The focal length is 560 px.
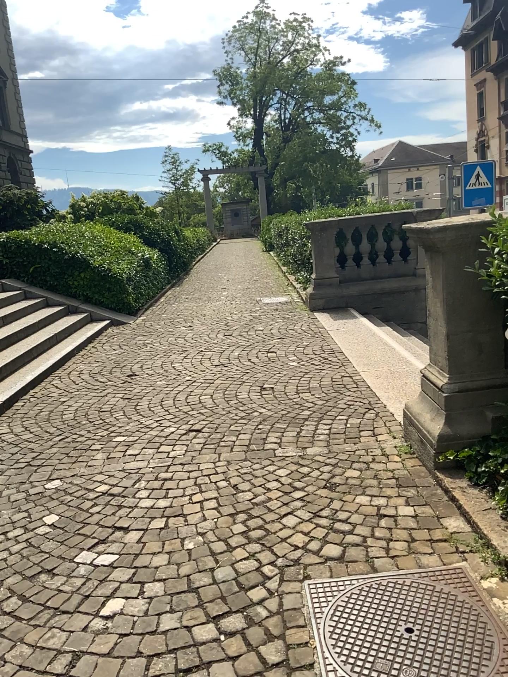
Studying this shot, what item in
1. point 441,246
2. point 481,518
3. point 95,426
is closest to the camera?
point 481,518

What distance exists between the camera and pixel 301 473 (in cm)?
339

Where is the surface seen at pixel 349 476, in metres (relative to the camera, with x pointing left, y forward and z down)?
(-0.57, 3.30, 0.85)

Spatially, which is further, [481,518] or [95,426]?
[95,426]

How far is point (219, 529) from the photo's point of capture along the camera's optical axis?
284cm

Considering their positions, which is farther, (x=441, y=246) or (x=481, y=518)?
(x=441, y=246)

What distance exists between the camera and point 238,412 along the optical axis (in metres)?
4.48

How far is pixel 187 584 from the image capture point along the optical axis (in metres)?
2.42

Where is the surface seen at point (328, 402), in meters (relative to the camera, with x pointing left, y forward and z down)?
(-0.61, 4.57, 0.58)

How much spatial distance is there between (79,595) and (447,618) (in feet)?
4.94

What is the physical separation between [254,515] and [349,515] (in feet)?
1.61

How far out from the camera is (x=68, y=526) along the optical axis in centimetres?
301

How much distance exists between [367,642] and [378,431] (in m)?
2.05

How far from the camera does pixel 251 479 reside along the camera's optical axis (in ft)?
11.0

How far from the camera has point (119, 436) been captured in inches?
169

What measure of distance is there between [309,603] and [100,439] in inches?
99.5

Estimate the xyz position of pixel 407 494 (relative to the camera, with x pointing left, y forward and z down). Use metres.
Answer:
(-0.83, 3.02, 0.88)

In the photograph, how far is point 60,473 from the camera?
3.73 m

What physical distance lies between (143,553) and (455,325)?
2.06 meters

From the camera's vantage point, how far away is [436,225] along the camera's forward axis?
3.11 metres

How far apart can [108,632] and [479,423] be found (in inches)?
87.4

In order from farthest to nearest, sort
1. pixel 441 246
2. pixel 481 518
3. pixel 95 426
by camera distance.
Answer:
pixel 95 426 > pixel 441 246 > pixel 481 518
